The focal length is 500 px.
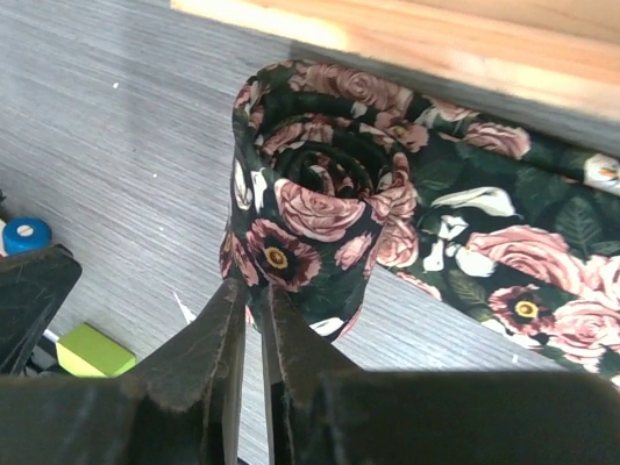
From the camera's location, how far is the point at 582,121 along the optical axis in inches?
5.84

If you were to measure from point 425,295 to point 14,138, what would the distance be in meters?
0.249

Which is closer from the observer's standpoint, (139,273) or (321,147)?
(321,147)

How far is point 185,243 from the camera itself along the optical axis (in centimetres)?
25.2

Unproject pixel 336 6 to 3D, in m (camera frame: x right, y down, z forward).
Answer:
(0.007, -0.059, 0.132)

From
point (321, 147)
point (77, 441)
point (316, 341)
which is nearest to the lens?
point (77, 441)

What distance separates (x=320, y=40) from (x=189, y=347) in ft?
0.252

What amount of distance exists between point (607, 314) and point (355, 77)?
0.107 meters

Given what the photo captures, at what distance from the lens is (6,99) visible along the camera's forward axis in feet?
0.882

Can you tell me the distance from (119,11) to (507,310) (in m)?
0.192

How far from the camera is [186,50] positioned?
19.8cm

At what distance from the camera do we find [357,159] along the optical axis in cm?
16.1

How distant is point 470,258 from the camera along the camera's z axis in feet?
0.574

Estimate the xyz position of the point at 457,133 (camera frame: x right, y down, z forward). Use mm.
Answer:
(45, -31, 161)

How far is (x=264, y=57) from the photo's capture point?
0.605 feet

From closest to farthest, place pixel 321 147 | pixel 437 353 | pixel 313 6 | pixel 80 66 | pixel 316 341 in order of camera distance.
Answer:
pixel 316 341
pixel 313 6
pixel 321 147
pixel 437 353
pixel 80 66

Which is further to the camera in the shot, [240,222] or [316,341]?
[240,222]

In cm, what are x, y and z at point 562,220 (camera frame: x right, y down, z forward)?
(7.4, -0.4, 15.5)

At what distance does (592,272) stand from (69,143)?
0.245 metres

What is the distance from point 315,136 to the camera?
16.2cm

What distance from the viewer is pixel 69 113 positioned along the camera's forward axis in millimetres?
249

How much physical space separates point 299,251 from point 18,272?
7.8cm

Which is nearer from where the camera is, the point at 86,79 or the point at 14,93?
the point at 86,79
